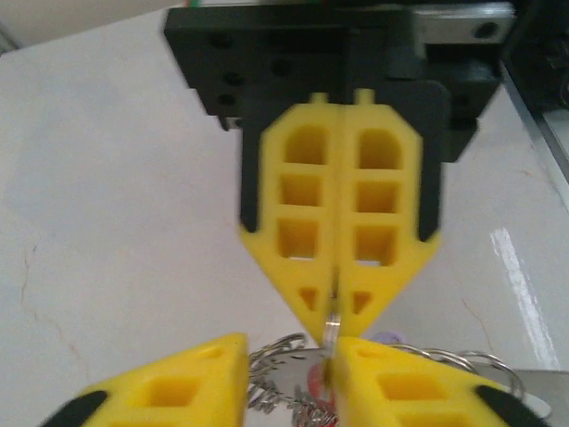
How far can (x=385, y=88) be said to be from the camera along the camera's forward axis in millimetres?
91

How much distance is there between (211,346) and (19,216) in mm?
422

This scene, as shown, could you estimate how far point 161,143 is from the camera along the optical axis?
0.404m

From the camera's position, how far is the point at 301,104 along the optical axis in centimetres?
9.4

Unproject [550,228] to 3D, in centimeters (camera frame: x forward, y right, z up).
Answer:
(25.5, 18.9, -1.1)

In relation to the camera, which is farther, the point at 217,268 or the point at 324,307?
the point at 217,268

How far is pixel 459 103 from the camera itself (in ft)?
0.400

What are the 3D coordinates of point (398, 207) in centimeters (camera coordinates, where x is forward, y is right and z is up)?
(9.1, 2.9, 0.1)

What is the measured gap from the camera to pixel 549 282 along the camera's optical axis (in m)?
0.238

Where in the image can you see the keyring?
(333,330)

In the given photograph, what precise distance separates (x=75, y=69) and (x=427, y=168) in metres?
0.598

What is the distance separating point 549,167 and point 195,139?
0.324 metres

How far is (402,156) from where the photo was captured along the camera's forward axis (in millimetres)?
91

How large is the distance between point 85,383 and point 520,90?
0.439m

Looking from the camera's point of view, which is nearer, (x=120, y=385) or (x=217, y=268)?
(x=120, y=385)

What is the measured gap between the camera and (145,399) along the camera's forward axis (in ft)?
0.211

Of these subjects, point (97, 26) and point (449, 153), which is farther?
point (97, 26)

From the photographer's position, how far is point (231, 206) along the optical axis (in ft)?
1.101
